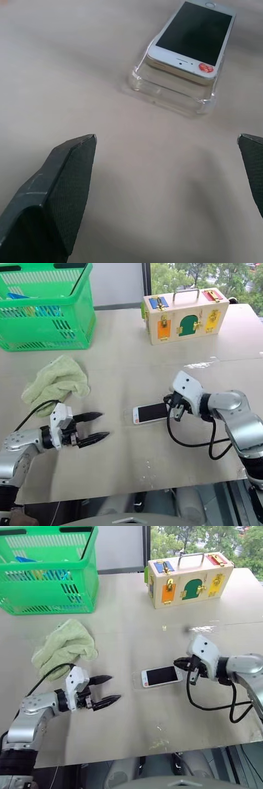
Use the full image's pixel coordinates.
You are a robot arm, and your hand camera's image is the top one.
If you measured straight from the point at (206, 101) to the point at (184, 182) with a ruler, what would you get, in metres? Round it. 0.07 metres
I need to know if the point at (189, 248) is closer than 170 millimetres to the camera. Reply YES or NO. YES
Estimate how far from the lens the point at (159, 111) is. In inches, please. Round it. 6 inches
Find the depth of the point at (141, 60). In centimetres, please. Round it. 18 centimetres
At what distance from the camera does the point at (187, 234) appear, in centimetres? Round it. 10 centimetres
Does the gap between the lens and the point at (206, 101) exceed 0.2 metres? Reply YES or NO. NO
